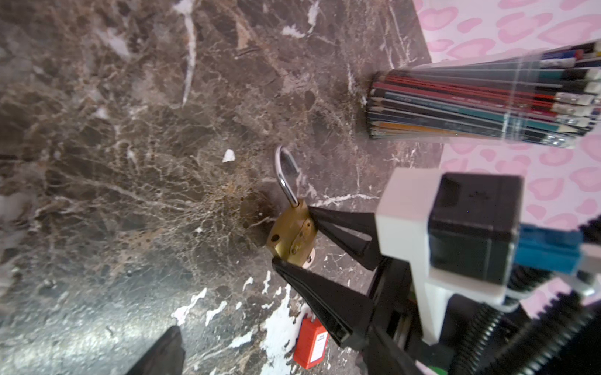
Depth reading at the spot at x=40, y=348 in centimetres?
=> Close to 9.8 centimetres.
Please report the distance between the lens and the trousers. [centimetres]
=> No trousers in view, so I can't say.
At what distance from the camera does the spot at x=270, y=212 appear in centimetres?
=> Estimated at 21.4 centimetres.
